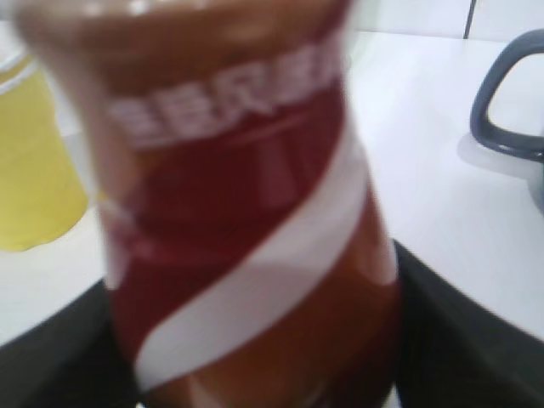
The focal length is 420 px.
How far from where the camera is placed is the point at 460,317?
0.079 m

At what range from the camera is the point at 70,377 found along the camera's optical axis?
68 millimetres

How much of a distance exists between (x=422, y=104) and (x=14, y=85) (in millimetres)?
195

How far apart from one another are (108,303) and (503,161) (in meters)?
0.178

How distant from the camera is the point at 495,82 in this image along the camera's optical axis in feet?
0.556

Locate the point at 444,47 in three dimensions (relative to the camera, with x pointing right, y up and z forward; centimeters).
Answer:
(11.5, 9.6, 28.5)

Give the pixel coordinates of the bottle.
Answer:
(246, 212)

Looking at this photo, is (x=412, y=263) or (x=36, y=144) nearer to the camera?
(x=412, y=263)

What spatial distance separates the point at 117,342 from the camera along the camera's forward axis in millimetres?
85

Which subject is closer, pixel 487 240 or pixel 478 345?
pixel 478 345

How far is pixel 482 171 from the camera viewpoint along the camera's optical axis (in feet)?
0.623

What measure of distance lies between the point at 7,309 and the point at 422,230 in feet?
0.553

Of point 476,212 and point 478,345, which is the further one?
point 476,212

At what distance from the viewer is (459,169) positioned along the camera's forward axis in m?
0.193

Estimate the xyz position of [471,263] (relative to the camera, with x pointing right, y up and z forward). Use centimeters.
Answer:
(7.3, -2.8, 15.6)

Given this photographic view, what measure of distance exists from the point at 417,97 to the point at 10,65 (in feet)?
0.649

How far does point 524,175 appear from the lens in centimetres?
18.4

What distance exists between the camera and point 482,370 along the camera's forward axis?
6.2 centimetres
